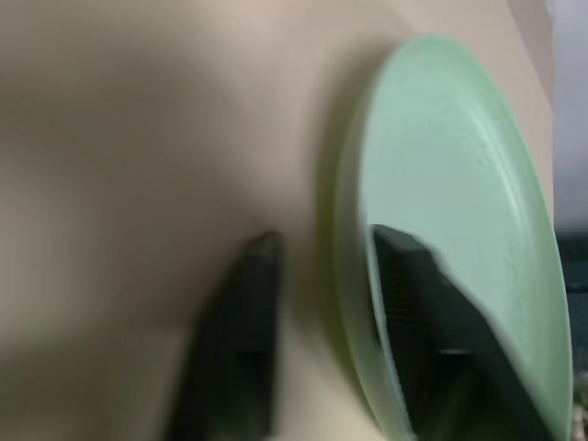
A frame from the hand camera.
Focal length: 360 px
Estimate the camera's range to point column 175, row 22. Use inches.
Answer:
It's about 3.7 inches away.
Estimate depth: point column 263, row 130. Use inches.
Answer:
It's about 4.3 inches away.
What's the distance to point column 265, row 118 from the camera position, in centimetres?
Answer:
It's about 11.0 centimetres away.
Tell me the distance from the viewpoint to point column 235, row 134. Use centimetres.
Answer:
It's 10.2 centimetres away.
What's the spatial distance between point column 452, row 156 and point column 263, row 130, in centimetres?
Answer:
~11.5 centimetres
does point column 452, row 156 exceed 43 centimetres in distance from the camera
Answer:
No.
